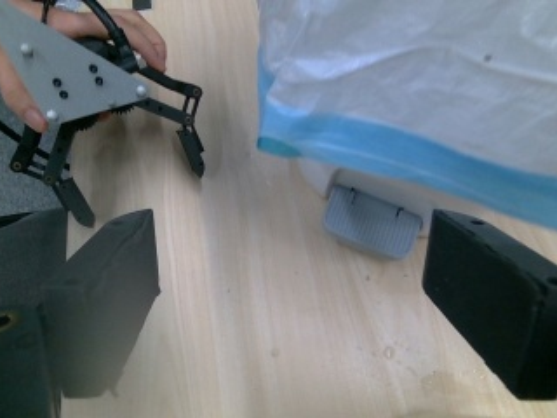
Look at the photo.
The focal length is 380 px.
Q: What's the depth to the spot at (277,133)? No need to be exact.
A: 162 millimeters
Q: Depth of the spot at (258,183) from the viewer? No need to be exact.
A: 325 millimeters
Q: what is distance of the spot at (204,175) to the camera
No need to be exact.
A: 327 millimeters
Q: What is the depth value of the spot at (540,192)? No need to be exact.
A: 129 millimeters
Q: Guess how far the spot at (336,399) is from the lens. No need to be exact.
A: 260 millimeters
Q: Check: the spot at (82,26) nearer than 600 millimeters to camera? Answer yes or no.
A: Yes
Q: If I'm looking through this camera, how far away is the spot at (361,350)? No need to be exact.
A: 273 millimeters
